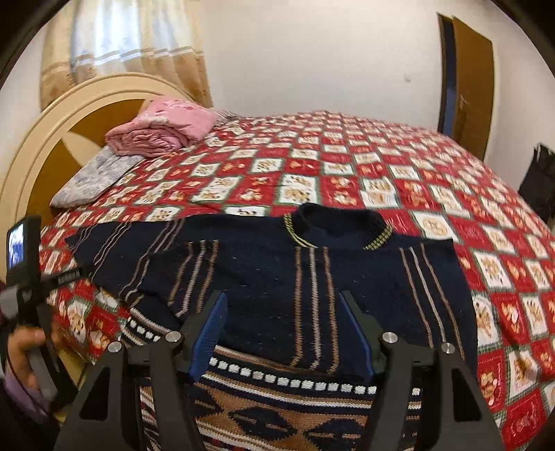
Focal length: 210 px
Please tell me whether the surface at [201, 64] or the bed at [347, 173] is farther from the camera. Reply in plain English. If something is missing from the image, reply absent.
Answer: Of the surface at [201, 64] and the bed at [347, 173], the one sitting further away is the surface at [201, 64].
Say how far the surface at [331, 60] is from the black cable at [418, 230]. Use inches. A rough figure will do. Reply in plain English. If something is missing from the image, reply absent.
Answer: absent
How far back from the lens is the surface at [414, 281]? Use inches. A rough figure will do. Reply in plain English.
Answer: Relative to the camera, the surface at [414, 281] sits at a depth of 9 inches.
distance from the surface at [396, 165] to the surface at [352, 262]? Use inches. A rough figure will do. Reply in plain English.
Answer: Going straight from the surface at [396, 165] to the surface at [352, 262] covers 17 inches.
